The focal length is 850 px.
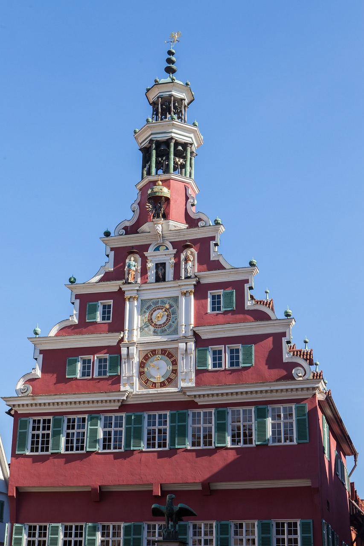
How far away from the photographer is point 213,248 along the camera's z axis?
1535 inches

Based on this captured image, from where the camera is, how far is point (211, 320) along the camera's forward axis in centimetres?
3759

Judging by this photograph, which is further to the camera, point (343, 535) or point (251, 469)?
point (343, 535)

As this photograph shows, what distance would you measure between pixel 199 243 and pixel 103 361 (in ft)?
23.0

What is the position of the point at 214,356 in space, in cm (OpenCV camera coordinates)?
(142, 367, 3709)

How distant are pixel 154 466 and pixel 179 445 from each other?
4.53ft

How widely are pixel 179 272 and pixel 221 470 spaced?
9.32 m

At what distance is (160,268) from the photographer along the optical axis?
3934 cm

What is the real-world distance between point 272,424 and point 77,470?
28.5ft

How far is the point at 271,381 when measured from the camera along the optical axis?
35500 mm

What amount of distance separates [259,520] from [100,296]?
1252 centimetres

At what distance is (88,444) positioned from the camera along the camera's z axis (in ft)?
121

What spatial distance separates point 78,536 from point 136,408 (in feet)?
19.4

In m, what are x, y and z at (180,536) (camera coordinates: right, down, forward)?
(-0.05, 10.77, 34.66)

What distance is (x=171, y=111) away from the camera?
145 ft

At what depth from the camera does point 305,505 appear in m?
33.6

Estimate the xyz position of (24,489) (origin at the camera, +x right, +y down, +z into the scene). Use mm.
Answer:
(-6881, 9445, 37062)

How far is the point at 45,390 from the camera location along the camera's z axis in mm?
38531

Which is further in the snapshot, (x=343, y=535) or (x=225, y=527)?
(x=343, y=535)

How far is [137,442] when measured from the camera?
3634cm
